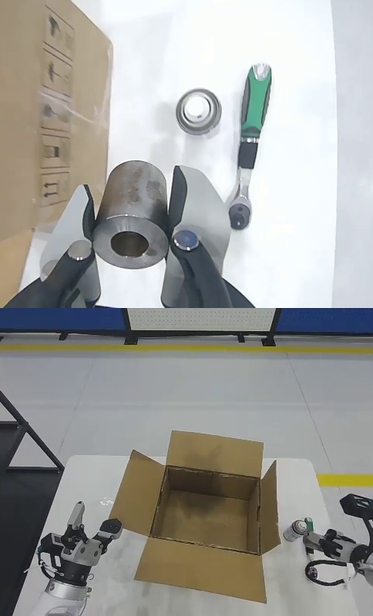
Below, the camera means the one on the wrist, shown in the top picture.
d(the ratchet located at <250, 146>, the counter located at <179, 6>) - 21.4 cm
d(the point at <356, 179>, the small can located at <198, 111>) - 86.4 cm
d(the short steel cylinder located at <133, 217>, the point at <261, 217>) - 27.2 cm
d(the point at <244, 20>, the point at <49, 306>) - 36.8 cm
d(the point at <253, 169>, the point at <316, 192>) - 7.8 cm
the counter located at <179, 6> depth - 35.3 cm
